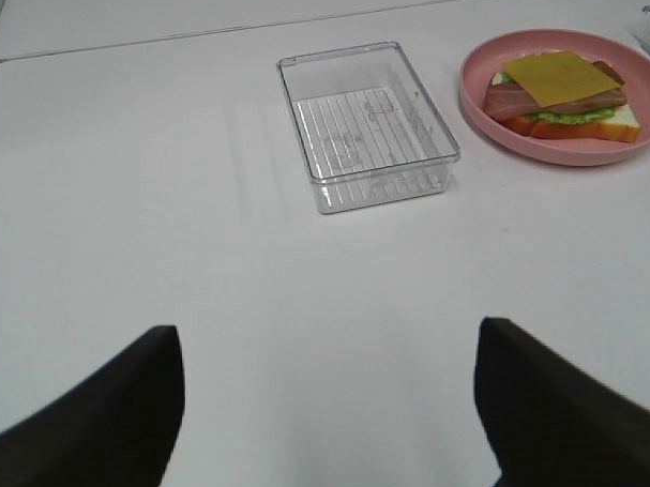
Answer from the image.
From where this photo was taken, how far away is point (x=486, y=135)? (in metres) ~0.538 m
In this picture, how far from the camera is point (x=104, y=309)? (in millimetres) ~422 mm
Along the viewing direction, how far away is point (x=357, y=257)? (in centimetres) ~44.7 cm
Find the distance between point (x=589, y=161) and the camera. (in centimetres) ~48.9 cm
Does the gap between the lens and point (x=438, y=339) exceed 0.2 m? yes
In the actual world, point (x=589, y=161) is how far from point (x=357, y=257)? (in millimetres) ~238 mm
